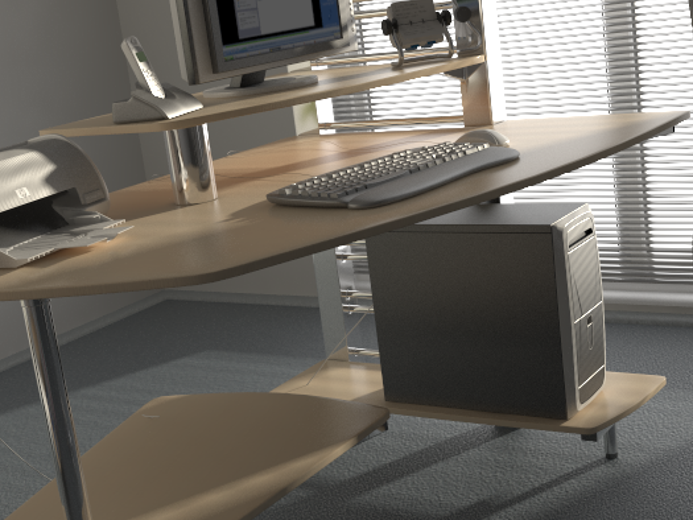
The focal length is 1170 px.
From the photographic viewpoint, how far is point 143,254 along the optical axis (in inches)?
68.7

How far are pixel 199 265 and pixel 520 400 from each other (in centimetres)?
111

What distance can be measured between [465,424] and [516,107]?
1154 millimetres

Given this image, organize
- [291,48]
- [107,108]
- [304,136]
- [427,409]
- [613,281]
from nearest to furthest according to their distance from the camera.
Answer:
[291,48]
[427,409]
[304,136]
[613,281]
[107,108]

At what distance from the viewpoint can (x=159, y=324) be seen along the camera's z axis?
4.15 meters

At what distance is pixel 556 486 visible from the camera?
2484mm

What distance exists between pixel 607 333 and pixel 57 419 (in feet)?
6.77

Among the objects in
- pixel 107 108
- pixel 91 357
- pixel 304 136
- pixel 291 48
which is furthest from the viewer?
pixel 107 108

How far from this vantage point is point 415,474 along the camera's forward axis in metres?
2.63

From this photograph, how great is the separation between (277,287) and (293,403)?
6.14 ft

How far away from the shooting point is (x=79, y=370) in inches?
146

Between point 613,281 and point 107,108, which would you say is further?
point 107,108

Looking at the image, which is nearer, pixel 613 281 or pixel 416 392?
pixel 416 392

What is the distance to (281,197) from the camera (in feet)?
6.44

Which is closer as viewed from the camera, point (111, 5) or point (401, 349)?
point (401, 349)

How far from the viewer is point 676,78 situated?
333 cm

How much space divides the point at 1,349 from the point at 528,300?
2.08m

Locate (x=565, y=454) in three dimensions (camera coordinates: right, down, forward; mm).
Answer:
(490, 436, 2637)

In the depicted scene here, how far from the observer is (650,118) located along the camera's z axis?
243cm

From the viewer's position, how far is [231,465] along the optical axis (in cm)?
208

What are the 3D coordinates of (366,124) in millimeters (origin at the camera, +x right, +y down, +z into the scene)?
(47, -328, 2854)

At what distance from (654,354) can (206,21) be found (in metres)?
1.63

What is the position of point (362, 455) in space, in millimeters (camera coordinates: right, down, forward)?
(37, 464, 2766)
